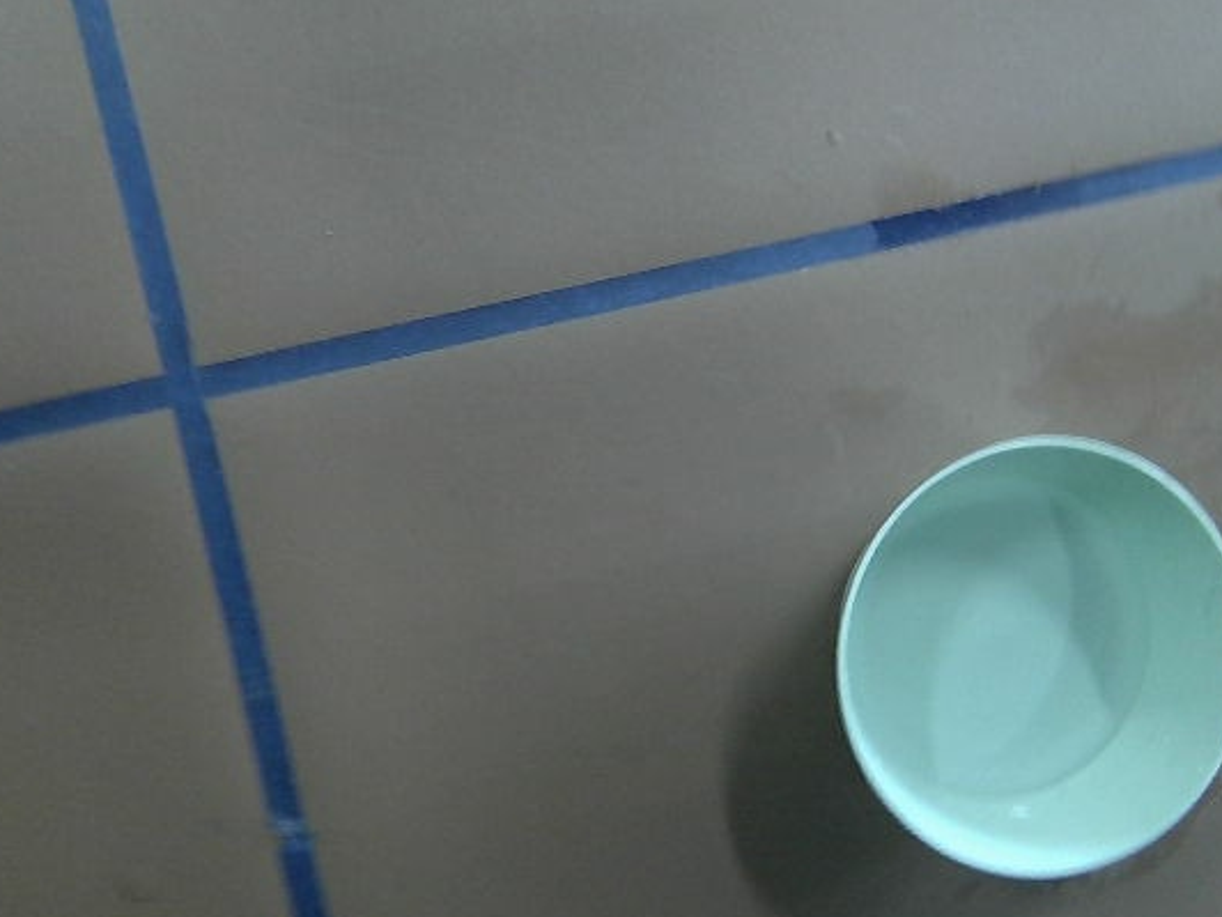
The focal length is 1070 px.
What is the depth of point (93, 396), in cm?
30.8
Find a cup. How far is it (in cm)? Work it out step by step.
Location: (1046, 644)
Edge pixels: (1042, 437), (1042, 876)
Apparent size = 876 - 437 = 439 px
Real size ~ 12.6 cm
Depth = focal length * real size / apparent size = 1070 * 12.6 / 439 = 30.7 cm
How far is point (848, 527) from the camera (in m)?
0.333
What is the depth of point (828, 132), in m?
0.331
